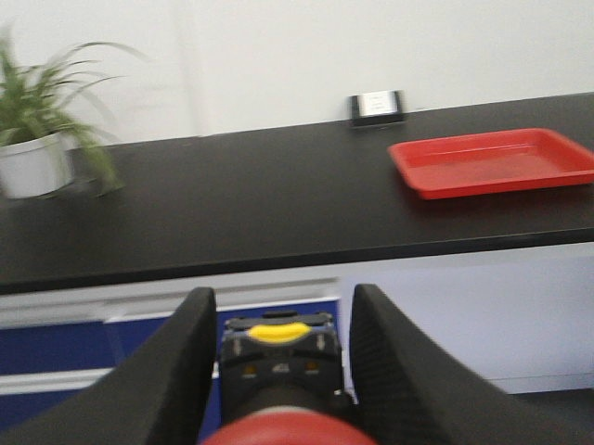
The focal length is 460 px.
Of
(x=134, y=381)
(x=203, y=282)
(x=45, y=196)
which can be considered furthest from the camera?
(x=45, y=196)

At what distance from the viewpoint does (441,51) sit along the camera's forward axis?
1.28 m

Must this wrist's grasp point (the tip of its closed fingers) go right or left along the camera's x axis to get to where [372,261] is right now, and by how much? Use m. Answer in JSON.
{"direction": "right", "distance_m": 0.130}

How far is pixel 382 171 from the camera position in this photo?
3.158 ft

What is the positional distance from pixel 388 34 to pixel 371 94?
0.533 feet

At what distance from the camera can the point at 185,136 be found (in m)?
1.41

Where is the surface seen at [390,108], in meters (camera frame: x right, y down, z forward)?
(0.287, -0.262, 1.280)

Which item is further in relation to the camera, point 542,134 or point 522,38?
point 522,38

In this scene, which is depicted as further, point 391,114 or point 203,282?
point 391,114

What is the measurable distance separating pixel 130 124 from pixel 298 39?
565 millimetres

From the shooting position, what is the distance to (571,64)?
1.12 meters

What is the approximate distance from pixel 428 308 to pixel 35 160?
1026 mm

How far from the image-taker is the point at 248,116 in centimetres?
137.8

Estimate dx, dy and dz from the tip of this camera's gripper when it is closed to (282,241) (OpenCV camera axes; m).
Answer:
(-0.008, 0.034, 0.625)

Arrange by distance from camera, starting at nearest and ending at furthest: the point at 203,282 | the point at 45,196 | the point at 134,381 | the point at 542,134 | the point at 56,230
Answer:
the point at 134,381, the point at 203,282, the point at 56,230, the point at 542,134, the point at 45,196

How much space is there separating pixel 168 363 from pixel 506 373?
1491 millimetres

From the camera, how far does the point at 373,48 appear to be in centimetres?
128.3

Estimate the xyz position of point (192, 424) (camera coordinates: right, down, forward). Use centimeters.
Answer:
(-1.7, 4.1, 8.5)

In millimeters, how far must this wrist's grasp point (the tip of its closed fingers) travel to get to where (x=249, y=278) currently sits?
615

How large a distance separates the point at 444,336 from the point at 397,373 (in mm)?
1194

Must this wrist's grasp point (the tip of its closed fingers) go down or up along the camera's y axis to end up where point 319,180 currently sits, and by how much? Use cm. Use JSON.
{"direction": "up", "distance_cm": 7.6}

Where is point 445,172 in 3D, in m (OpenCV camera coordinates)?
(0.311, -0.058, 0.909)

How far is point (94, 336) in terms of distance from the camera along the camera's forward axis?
2.653ft

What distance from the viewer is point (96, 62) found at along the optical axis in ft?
4.34

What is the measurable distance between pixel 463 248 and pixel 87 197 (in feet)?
2.57

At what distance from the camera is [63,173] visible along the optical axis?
1.09 metres

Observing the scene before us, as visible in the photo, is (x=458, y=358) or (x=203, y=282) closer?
(x=203, y=282)
